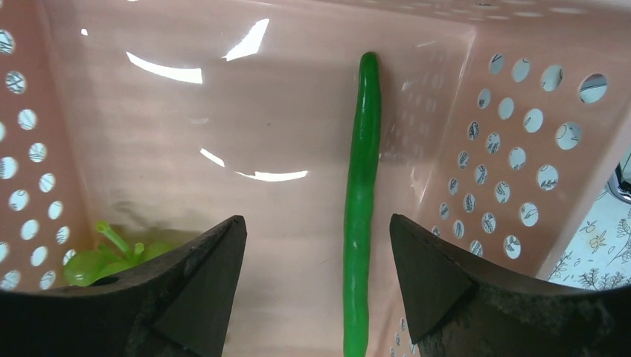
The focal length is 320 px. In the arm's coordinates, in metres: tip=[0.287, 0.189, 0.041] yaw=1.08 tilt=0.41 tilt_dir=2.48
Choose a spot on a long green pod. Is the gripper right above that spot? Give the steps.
Long green pod: pixel (367, 126)
Going straight down, the gripper lands at: (312, 184)
Error right in the image ≈ 0.026 m
Error up in the image ≈ 0.036 m
Image right, in the arm's axes = (cos(yaw), sin(yaw)) = (cos(1.08), sin(1.08)) = (0.471, 0.882)
Image up, in the arm's axes = (-sin(yaw), cos(yaw)) = (-0.882, 0.471)
Move = error right × image right + error up × image up = 0.026 × (0.471, 0.882) + 0.036 × (-0.882, 0.471) = (-0.020, 0.040) m
Goal = tip + move = (0.287, 0.189) + (-0.020, 0.040) = (0.267, 0.229) m
Distance to move = √((-0.020)² + 0.040²) = 0.045 m
Lined up (within 0.02 m)? 0.045 ≥ 0.02, so no
